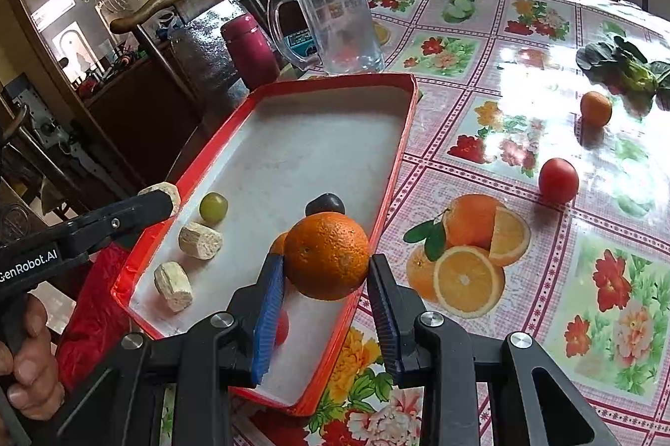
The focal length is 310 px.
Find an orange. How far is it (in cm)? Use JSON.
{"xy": [328, 250], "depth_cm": 11.1}
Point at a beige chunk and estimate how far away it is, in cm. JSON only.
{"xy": [198, 241], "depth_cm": 22.7}
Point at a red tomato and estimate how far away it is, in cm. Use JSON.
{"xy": [558, 182], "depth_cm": 16.4}
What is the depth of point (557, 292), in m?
0.137
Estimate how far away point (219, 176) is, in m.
0.318
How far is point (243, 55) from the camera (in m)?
0.484
